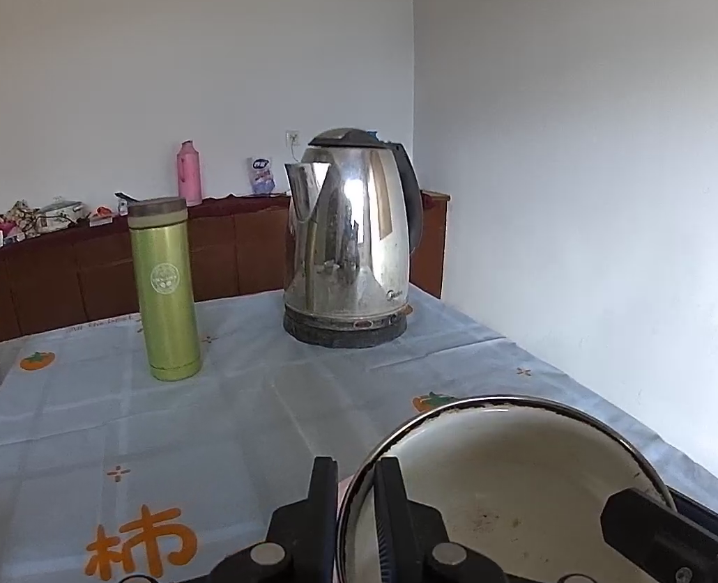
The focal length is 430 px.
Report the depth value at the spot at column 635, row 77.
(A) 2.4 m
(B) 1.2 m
(B) 1.2 m

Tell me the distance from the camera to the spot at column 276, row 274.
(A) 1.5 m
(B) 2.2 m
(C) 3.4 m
(B) 2.2 m

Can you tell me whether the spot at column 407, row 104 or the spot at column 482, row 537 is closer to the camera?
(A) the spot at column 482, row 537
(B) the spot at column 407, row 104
(A) the spot at column 482, row 537

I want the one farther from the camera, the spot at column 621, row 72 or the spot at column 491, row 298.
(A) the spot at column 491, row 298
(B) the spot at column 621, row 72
(A) the spot at column 491, row 298

